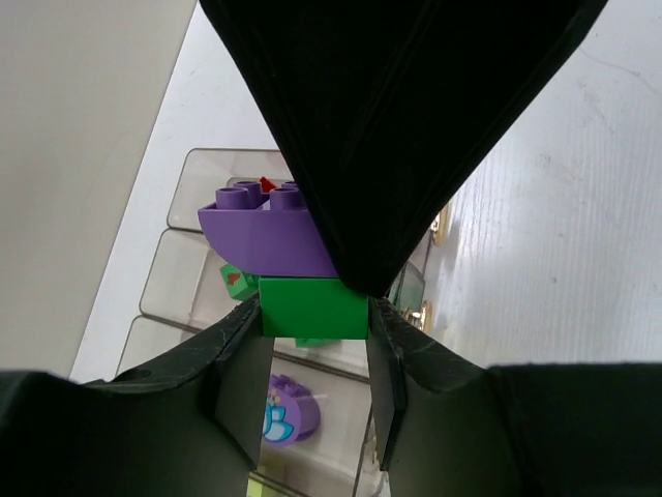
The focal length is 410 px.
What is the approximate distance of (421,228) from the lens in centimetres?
9.7

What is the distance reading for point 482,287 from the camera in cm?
29.9

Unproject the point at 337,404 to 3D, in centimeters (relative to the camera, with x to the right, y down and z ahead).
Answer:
(0.3, 11.8, 31.9)

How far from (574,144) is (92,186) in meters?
0.467

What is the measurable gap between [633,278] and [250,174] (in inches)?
13.23

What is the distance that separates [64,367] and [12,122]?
25.4 centimetres

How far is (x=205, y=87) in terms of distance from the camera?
1.580 feet

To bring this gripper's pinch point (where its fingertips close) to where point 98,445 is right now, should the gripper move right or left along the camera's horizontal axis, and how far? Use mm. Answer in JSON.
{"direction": "left", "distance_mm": 21}

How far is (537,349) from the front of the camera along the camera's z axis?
274 mm

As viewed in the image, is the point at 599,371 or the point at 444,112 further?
the point at 444,112

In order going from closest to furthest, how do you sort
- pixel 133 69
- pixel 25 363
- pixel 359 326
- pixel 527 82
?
pixel 527 82, pixel 359 326, pixel 25 363, pixel 133 69

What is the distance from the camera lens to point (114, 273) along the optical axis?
1.508 ft

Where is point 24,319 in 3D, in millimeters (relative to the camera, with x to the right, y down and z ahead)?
(-307, 64, 396)

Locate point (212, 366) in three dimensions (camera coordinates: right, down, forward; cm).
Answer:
(-2.4, 2.2, 8.1)

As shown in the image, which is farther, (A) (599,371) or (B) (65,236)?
(B) (65,236)

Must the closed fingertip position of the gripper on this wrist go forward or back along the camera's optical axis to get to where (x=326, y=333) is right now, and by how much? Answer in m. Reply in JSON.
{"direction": "back", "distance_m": 0.032}

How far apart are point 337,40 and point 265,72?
15 mm

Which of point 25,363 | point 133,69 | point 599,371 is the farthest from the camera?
point 133,69

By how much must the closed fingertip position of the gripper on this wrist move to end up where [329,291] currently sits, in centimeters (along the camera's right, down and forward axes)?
(0.5, -0.6, -3.5)

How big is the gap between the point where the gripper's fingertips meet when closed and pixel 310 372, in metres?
0.203

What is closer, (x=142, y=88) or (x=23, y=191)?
(x=23, y=191)

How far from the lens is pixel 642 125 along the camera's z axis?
0.931 ft

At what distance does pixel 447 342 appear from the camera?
0.981ft

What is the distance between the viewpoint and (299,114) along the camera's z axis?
0.082m

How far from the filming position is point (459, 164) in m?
0.085

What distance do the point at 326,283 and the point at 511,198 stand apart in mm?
242

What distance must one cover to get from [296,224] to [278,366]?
0.264m
